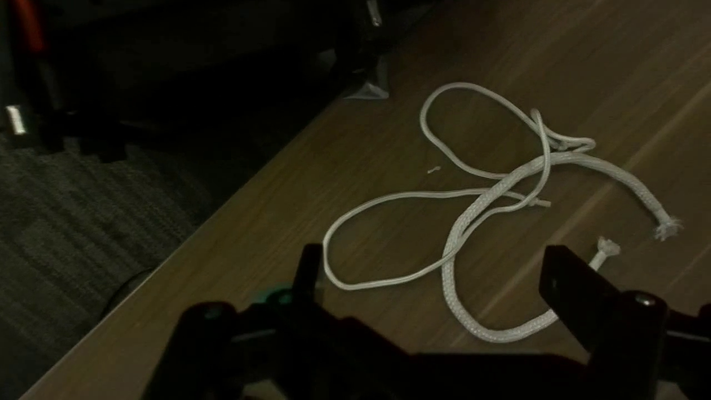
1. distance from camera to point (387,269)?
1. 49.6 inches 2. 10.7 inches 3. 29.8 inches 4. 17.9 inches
4
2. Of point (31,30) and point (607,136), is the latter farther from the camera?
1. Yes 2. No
1
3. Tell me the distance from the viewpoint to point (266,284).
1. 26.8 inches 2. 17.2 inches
2
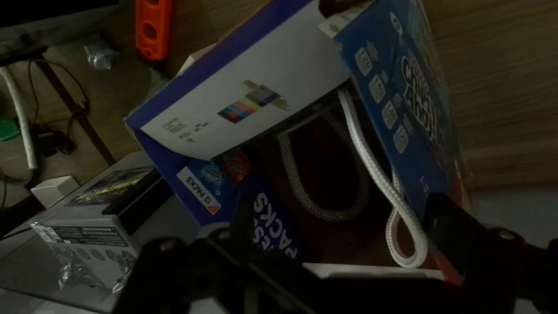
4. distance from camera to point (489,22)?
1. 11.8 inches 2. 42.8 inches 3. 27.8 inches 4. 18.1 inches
1
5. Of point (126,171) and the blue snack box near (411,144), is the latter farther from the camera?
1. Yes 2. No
2
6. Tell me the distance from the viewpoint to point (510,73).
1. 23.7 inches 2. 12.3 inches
2
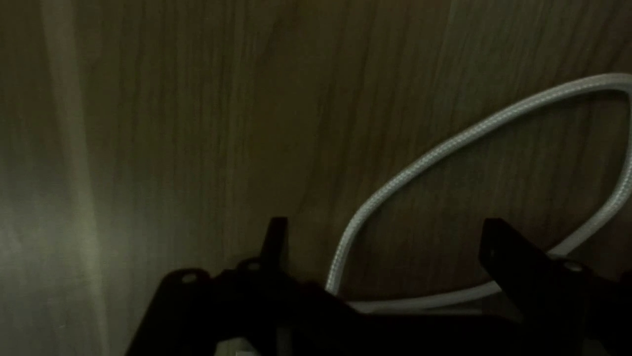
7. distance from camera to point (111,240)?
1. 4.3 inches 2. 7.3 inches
2
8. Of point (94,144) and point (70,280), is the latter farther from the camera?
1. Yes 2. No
1
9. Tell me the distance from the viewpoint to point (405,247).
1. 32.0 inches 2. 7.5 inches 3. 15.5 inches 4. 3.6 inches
2
